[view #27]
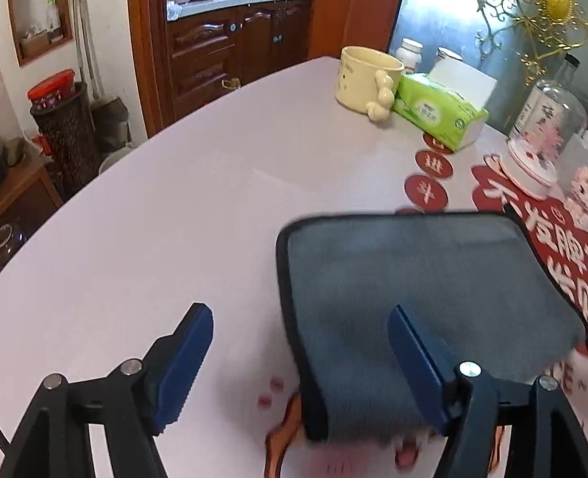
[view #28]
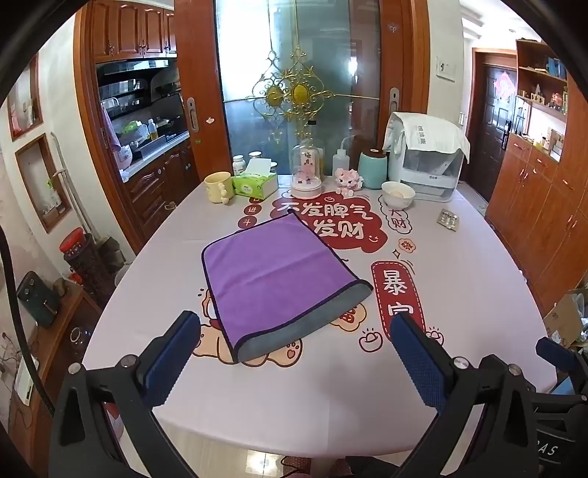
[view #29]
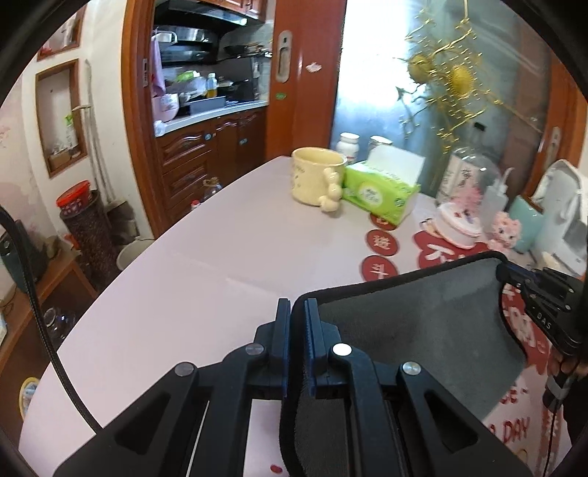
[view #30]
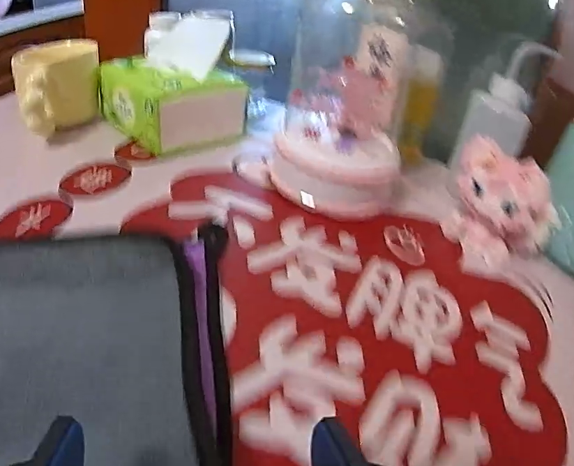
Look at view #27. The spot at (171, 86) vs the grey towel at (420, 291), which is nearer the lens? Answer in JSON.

{"answer": "grey towel at (420, 291)"}

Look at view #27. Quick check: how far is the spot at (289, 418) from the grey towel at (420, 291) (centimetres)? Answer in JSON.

{"answer_cm": 13.8}

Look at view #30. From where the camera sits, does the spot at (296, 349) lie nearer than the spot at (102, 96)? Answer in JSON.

{"answer": true}

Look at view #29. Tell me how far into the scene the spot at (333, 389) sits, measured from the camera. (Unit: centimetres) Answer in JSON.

{"answer_cm": 6.3}

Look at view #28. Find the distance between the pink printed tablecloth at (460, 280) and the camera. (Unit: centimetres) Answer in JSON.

{"answer_cm": 44.6}

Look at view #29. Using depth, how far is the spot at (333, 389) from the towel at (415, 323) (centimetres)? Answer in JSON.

{"answer_cm": 13.9}

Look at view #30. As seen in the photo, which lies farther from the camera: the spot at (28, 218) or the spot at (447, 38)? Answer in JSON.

{"answer": "spot at (447, 38)"}

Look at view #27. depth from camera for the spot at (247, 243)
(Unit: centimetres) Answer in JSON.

{"answer_cm": 24.4}

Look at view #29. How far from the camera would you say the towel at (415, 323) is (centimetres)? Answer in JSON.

{"answer_cm": 16.6}

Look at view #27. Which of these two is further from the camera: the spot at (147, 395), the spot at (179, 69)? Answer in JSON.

{"answer": "spot at (179, 69)"}

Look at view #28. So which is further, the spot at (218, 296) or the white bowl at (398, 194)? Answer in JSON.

{"answer": "white bowl at (398, 194)"}

